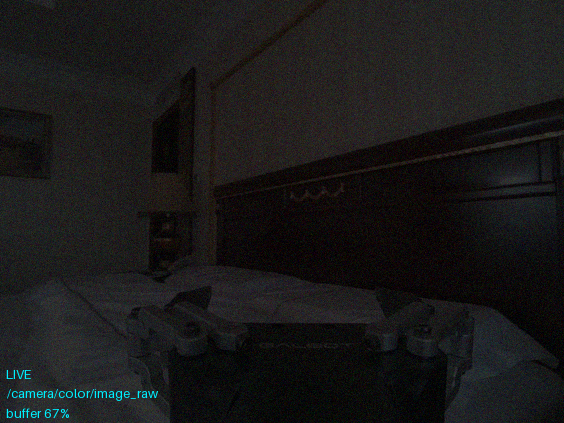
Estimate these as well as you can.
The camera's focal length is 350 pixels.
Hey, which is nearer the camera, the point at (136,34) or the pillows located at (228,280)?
The pillows located at (228,280)

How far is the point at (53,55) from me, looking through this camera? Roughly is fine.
3.1 m

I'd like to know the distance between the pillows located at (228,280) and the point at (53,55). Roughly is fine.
3.0 m

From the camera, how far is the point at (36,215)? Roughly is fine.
3.1 m

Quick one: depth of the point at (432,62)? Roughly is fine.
1.1 m

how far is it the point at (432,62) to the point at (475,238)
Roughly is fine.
0.6 m

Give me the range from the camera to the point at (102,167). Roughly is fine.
3.5 m

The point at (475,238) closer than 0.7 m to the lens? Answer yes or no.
No

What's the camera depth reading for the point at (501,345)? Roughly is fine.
0.8 m

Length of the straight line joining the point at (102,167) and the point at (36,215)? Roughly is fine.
0.7 m

